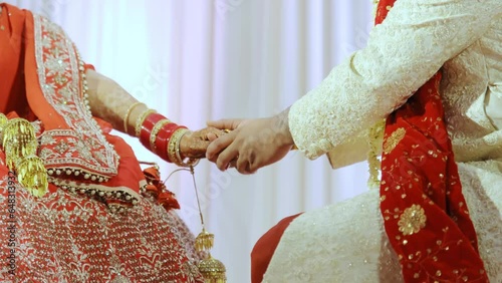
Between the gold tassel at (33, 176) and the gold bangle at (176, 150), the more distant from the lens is the gold bangle.
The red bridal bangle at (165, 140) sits 2.44 m from the camera.
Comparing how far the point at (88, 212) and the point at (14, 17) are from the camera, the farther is the point at (14, 17).
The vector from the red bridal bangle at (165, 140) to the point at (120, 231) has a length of 0.34 m.
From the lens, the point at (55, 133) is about 2.20 m away.
